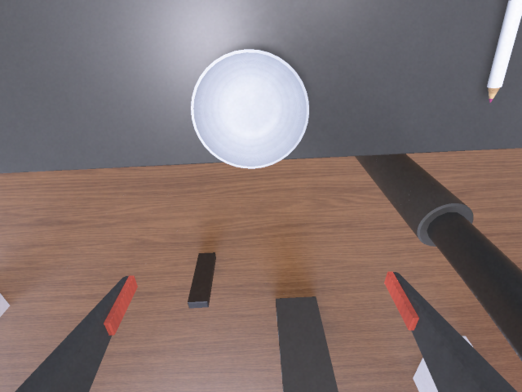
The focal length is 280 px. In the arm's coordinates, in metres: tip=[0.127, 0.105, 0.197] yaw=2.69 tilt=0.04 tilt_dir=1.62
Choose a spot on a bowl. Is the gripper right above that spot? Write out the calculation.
Bowl: pixel (249, 109)
Where the gripper would land: (254, 104)
Gap right in the picture ≈ -0.006 m
Gap up in the picture ≈ -0.005 m
Picture right, in the arm's axes = (cos(yaw), sin(yaw)) = (cos(2.69), sin(2.69)) = (-0.900, 0.436)
Picture up, in the arm's axes = (-sin(yaw), cos(yaw)) = (-0.436, -0.900)
Move = gap right · picture right + gap up · picture up = -0.006 · (-0.900, 0.436) + (-0.005) · (-0.436, -0.900) = (0.008, 0.002) m
Goal = tip + move = (0.127, 0.105) + (0.008, 0.002) = (0.135, 0.107) m
Length of the move = √(0.008² + 0.002²) = 0.008 m
Lined up (within 0.02 m)? 0.008 < 0.02, so yes
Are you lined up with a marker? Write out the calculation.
Marker: pixel (504, 46)
Where the gripper would land: (254, 104)
Gap right in the picture ≈ 0.295 m
Gap up in the picture ≈ 0.064 m
Picture right, in the arm's axes = (cos(yaw), sin(yaw)) = (cos(2.69), sin(2.69)) = (-0.900, 0.436)
Picture up, in the arm's axes = (-sin(yaw), cos(yaw)) = (-0.436, -0.900)
Move = gap right · picture right + gap up · picture up = 0.295 · (-0.900, 0.436) + 0.064 · (-0.436, -0.900) = (-0.293, 0.071) m
Goal = tip + move = (0.127, 0.105) + (-0.293, 0.071) = (-0.166, 0.176) m
Length of the move = √((-0.293)² + 0.071²) = 0.301 m
Lined up (within 0.02 m)? 0.301 ≥ 0.02, so no
